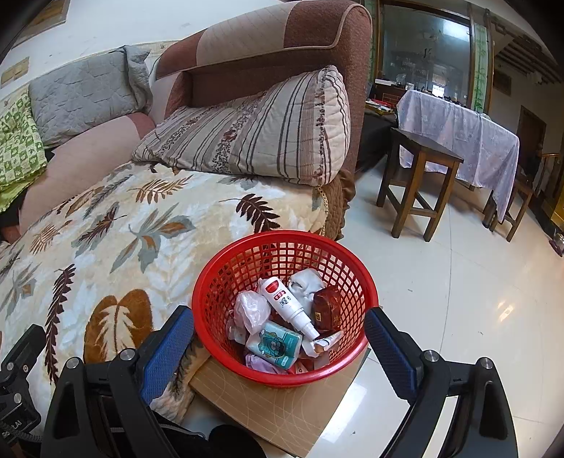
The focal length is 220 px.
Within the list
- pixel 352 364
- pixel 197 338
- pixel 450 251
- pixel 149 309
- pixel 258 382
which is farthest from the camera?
pixel 450 251

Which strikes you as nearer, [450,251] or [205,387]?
[205,387]

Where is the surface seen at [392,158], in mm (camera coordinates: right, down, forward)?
(614, -405, 1100)

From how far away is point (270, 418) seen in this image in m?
0.245

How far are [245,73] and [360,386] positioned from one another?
1.046 m

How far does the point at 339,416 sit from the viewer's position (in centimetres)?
42.2

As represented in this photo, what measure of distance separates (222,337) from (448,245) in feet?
4.056

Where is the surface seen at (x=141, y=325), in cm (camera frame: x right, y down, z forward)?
(-16.9, 11.3, 21.0)

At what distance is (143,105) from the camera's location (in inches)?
30.06

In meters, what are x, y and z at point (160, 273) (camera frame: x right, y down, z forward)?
(-0.166, 0.058, 0.267)

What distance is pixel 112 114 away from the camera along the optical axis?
2.154ft

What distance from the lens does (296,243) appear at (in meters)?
0.315

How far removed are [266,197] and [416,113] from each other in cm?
143.5

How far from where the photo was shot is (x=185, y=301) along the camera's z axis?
9.83 inches

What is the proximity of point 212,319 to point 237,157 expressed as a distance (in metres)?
0.367

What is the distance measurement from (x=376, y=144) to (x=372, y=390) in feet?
4.862

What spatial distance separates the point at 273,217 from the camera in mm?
381

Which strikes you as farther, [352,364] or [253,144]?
[253,144]

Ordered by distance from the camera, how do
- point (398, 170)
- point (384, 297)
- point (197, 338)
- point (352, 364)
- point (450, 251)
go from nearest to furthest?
point (197, 338) → point (352, 364) → point (384, 297) → point (450, 251) → point (398, 170)

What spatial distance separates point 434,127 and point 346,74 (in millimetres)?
1157

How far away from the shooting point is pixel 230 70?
25.13 inches

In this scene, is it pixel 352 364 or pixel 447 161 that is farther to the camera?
pixel 447 161

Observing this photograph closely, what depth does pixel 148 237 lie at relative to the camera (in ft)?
1.060
